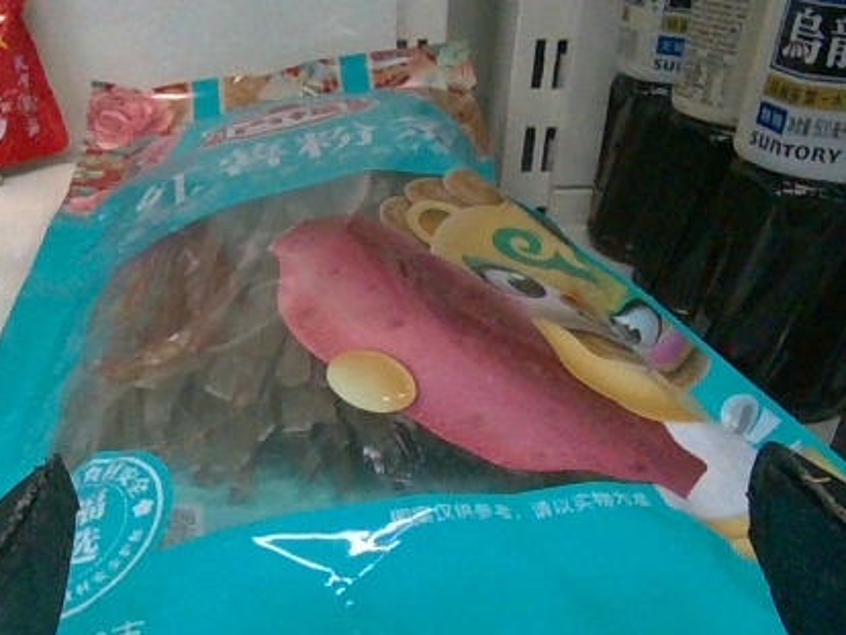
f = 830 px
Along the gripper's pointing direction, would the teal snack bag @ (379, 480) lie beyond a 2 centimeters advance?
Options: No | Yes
Yes
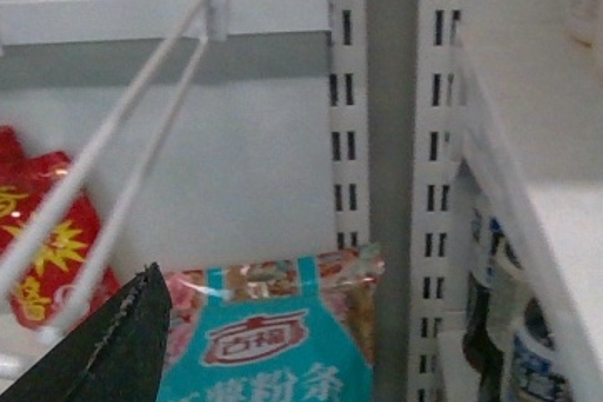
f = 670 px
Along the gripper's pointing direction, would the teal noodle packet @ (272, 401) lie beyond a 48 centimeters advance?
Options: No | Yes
No
